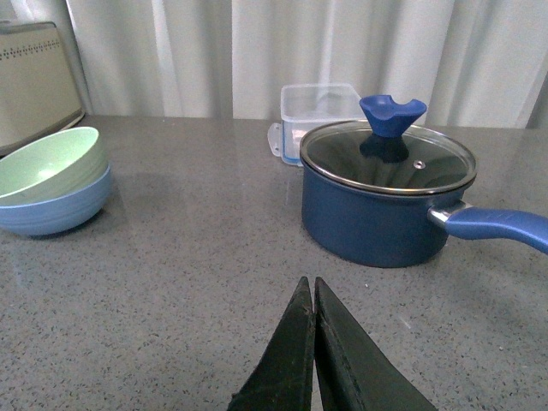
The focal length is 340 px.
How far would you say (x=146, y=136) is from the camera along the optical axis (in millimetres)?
640

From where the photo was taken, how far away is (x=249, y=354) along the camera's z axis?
248 mm

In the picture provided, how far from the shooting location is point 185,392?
8.81 inches

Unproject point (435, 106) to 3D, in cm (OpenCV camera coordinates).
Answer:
(33.0, -21.2, 69.5)

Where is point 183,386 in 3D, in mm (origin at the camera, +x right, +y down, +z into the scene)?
(-61, 119, 227)

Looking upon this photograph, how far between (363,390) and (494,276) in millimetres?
321

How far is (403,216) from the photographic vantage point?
0.287 m

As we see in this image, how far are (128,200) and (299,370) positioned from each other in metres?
0.420

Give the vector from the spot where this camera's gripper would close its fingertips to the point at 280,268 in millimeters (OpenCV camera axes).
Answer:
(-2, 34, 227)

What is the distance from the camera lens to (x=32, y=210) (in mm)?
319

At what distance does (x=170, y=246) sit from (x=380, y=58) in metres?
0.547

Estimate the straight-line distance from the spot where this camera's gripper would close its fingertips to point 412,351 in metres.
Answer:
0.195

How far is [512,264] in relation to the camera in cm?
33.2

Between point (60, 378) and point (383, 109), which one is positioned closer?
point (60, 378)

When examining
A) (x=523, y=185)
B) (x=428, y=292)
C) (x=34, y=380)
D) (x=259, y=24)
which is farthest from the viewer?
(x=259, y=24)

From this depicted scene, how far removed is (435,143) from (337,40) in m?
0.361

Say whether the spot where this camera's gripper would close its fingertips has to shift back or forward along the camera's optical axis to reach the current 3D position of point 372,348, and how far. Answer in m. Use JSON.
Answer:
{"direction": "back", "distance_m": 0.030}

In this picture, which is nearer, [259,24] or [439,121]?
[259,24]

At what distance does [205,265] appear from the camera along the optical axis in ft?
1.084

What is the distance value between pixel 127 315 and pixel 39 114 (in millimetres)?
500

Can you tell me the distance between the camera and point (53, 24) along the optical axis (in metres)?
0.636

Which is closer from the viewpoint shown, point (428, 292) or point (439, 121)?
point (428, 292)

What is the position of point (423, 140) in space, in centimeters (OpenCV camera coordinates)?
(15.8, -7.3, 35.9)

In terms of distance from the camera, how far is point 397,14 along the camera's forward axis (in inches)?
23.69

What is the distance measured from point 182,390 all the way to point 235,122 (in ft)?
1.862

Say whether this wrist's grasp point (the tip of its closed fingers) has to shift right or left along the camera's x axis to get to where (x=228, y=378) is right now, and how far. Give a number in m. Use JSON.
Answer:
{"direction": "left", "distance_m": 0.039}

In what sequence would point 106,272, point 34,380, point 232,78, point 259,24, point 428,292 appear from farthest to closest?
point 232,78, point 259,24, point 106,272, point 428,292, point 34,380
